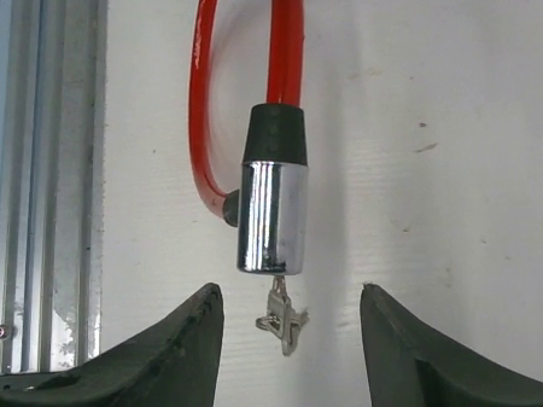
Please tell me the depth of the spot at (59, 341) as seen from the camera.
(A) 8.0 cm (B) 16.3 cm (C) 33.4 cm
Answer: C
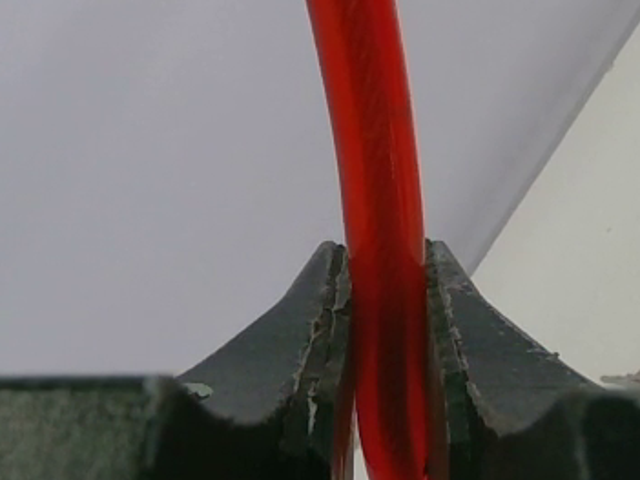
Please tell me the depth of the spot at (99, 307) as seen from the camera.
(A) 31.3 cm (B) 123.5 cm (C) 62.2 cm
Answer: C
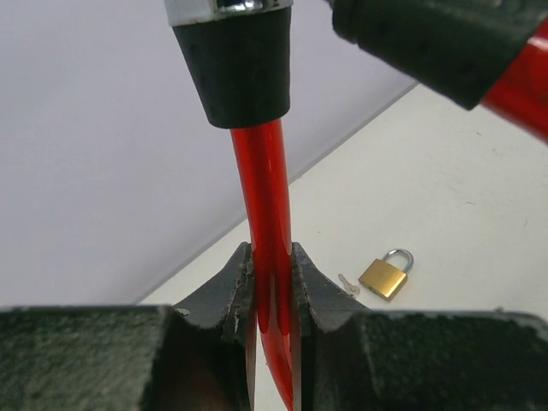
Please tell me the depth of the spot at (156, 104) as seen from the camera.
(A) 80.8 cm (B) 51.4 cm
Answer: B
